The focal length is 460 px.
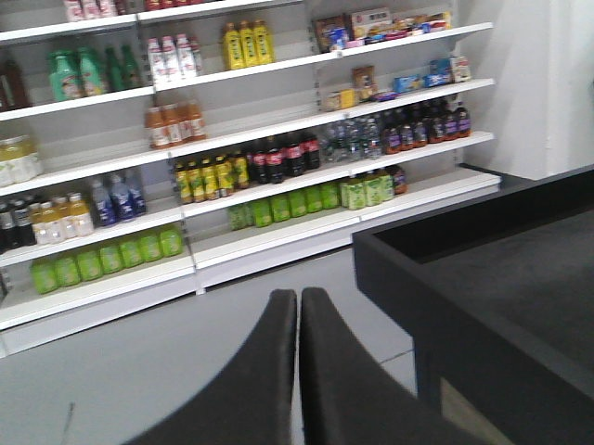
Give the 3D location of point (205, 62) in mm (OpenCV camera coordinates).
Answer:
(-460, -768, 2397)

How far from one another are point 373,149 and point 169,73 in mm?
1181

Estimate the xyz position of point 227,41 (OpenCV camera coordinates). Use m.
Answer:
(-0.320, -0.818, 2.231)

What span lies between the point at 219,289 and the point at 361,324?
0.826m

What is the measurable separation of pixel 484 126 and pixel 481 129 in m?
0.030

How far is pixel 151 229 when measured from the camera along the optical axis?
2424 mm

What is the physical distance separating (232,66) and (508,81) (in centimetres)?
160.9

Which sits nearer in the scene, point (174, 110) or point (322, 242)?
point (174, 110)

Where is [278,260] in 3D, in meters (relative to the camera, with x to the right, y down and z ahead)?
(-0.081, 0.274, 2.445)

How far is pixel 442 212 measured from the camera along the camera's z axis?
75.5 cm

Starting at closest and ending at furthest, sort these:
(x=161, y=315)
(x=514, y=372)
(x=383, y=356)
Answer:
(x=514, y=372), (x=383, y=356), (x=161, y=315)

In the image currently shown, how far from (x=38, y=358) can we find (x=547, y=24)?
292.9 centimetres

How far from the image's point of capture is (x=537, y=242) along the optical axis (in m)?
0.774

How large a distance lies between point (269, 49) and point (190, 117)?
524 mm

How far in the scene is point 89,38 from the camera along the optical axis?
7.265 feet

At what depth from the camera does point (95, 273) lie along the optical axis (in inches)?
91.62

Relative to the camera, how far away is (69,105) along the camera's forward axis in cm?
201.4

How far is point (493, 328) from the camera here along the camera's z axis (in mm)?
473

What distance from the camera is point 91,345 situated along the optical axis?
81.45 inches

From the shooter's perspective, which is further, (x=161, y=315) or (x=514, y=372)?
(x=161, y=315)

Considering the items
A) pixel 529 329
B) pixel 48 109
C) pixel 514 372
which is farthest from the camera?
pixel 48 109

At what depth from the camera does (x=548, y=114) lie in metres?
2.510

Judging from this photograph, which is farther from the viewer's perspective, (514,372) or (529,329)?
(529,329)
